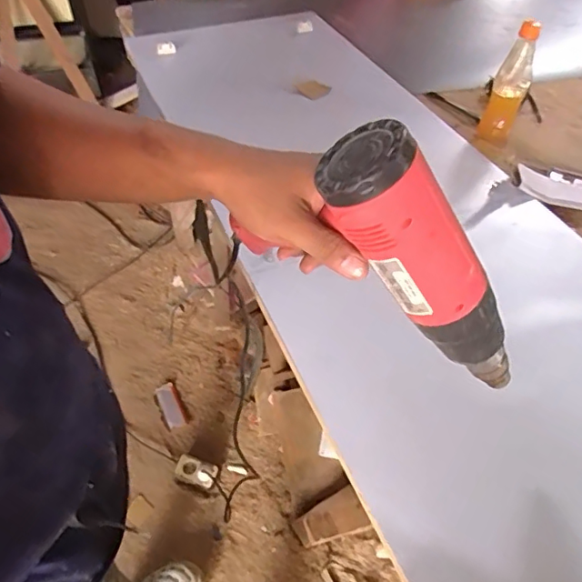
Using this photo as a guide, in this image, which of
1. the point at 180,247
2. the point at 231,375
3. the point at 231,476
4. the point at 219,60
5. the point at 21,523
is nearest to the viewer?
the point at 21,523

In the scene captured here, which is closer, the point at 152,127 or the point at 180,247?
the point at 152,127

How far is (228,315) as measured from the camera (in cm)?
158.0

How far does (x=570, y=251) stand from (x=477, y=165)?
0.755 feet

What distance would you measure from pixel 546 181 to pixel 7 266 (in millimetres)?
797

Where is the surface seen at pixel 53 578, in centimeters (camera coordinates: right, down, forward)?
(-20.8, 25.1, 45.7)

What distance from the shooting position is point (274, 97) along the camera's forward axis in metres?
1.070

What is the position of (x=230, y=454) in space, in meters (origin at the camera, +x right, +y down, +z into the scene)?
(-0.167, 0.451, 1.448)

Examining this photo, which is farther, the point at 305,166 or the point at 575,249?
the point at 575,249

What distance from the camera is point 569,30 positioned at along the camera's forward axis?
52.78 inches

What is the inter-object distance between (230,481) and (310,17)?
1193 mm

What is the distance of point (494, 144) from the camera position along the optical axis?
0.983m

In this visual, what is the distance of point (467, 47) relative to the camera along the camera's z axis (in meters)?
1.329

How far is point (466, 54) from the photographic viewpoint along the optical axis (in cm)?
132.1

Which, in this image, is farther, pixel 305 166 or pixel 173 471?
pixel 173 471

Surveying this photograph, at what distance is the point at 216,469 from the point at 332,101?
0.952 meters

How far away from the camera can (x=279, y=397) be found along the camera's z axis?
1479 mm

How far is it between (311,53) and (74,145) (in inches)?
35.10

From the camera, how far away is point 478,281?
390mm

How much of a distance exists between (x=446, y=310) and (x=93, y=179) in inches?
11.36

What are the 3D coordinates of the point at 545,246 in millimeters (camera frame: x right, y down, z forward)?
(362, -63, 745)

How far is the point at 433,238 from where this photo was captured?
0.348 m

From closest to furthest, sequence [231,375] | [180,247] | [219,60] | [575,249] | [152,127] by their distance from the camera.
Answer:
[152,127]
[575,249]
[219,60]
[231,375]
[180,247]
